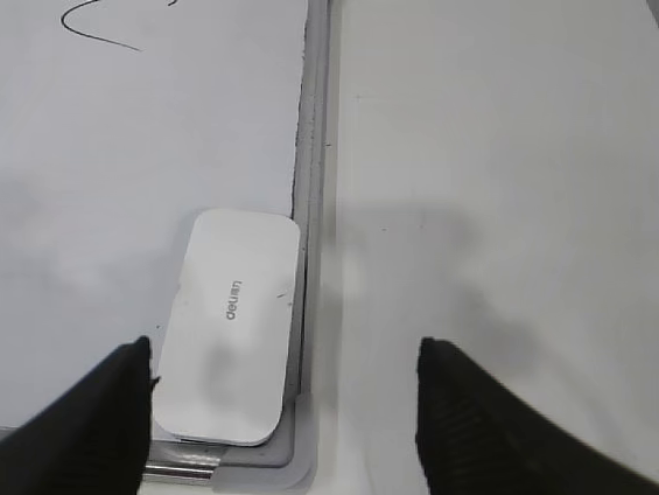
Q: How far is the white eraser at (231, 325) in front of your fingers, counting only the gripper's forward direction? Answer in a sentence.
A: The white eraser at (231, 325) lies ahead of the gripper tips, along the gripper axis, by 14.6 cm.
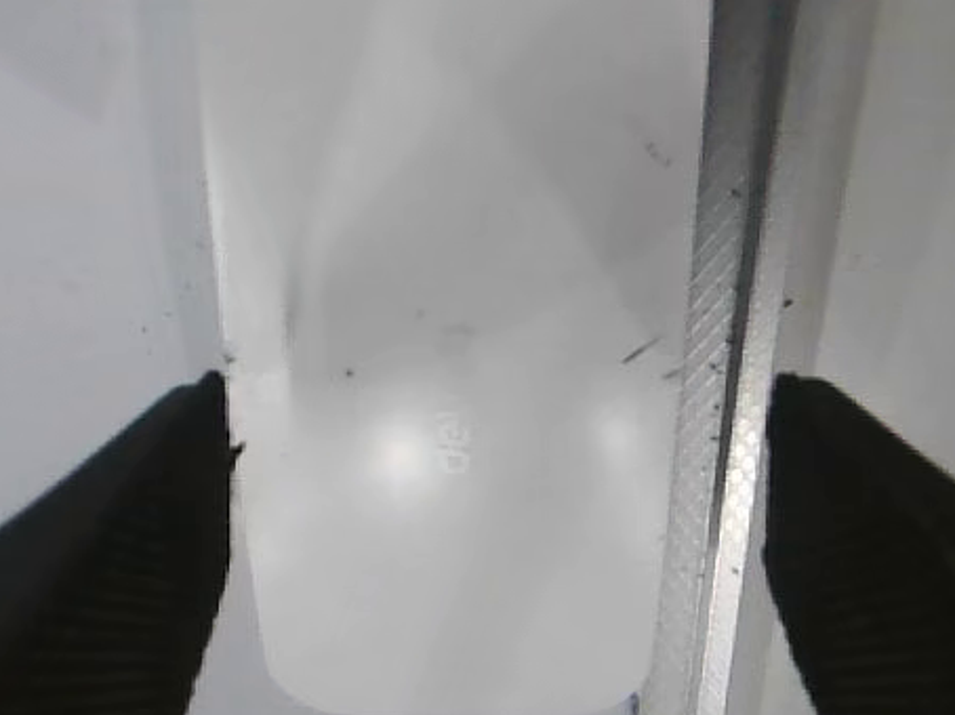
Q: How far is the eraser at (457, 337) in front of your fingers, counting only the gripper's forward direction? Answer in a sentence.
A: The eraser at (457, 337) lies ahead of the gripper tips, along the gripper axis, by 1.6 cm.
